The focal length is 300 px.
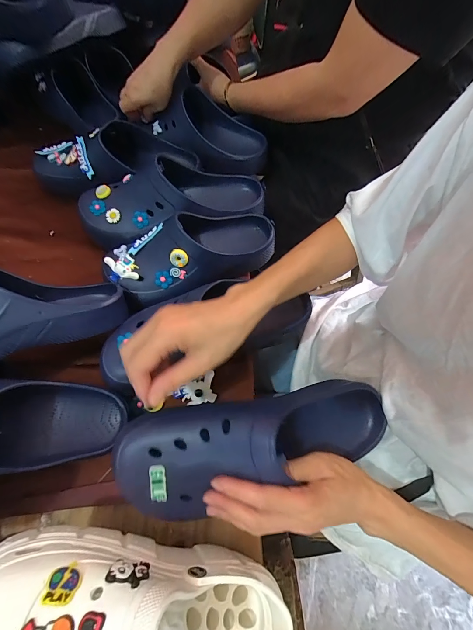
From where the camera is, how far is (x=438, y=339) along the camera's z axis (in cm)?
26.1

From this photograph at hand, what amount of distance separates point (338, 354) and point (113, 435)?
1.074ft

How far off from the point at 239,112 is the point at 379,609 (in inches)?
50.00

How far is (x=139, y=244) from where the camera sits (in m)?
0.435

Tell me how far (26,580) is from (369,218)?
430mm

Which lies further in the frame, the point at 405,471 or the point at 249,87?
the point at 249,87

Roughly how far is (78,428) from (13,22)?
694 mm

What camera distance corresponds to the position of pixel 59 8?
520 mm

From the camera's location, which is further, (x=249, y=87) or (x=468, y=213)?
(x=249, y=87)

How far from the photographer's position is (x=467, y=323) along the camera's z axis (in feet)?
0.730

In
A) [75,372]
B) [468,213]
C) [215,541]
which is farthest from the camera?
[75,372]

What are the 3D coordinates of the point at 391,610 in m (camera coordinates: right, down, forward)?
(0.416, 0.797, 0.798)

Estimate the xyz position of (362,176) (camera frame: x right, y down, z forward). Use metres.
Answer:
(0.245, -0.270, 0.577)

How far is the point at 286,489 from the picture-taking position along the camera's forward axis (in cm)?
25.5

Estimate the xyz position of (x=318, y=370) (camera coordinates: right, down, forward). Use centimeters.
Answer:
(12.4, 8.3, 44.8)

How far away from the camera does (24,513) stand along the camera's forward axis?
35.9cm

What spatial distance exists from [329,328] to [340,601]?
82.8cm

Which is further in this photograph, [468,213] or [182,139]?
[182,139]

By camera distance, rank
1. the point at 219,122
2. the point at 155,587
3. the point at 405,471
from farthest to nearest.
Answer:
1. the point at 219,122
2. the point at 405,471
3. the point at 155,587

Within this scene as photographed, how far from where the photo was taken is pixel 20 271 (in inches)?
20.28

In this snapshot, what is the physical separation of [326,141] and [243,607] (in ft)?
2.186

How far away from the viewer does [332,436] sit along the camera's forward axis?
0.341 m

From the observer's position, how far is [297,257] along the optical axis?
0.337 meters
